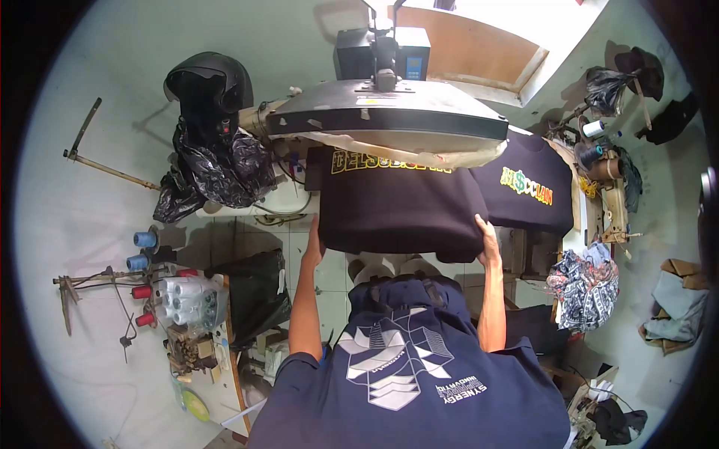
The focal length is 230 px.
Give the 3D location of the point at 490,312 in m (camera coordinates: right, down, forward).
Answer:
(0.291, 0.206, 0.458)

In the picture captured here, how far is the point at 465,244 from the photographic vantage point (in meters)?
0.558

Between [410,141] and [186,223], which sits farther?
[186,223]

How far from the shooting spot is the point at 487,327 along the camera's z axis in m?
0.436

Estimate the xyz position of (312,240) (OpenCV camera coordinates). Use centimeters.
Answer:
(-14.7, 4.2, 61.4)

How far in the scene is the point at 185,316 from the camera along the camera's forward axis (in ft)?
1.916

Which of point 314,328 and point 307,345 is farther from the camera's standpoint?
point 314,328

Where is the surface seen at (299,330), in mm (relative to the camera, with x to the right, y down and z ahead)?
(-142, 224, 435)

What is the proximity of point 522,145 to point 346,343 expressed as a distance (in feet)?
3.016

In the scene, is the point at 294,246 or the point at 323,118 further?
the point at 294,246

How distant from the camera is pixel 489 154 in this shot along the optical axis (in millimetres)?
312

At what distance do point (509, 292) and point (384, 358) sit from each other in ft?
5.095

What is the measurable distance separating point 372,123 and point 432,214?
1.109 feet

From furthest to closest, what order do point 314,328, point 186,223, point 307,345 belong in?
point 186,223, point 314,328, point 307,345

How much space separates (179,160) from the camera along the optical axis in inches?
20.13

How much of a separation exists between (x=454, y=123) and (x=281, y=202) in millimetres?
679

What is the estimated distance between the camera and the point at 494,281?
1.619 ft

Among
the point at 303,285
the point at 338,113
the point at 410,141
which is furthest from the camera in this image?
the point at 303,285

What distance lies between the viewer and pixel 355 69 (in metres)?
0.591

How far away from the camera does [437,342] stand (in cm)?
35.2

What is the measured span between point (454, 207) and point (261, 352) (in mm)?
1729

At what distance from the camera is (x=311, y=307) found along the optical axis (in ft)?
1.629

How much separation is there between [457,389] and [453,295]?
0.318 metres
